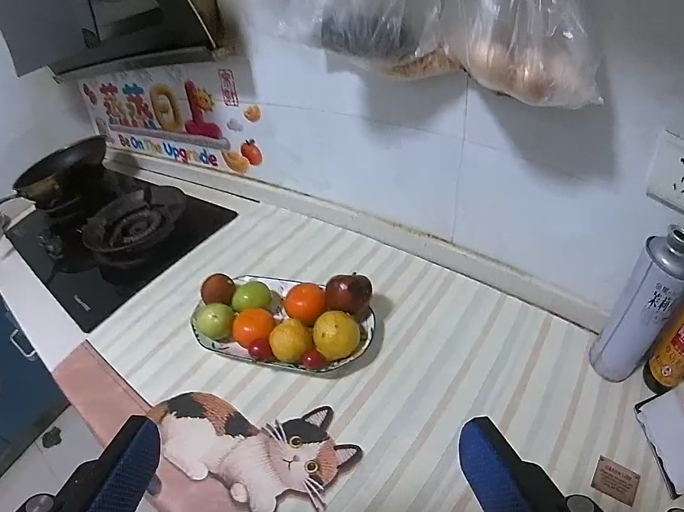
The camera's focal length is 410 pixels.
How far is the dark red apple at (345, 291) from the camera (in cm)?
55.8
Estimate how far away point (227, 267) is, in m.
0.735
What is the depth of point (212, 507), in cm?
43.5
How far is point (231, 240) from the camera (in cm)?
79.1
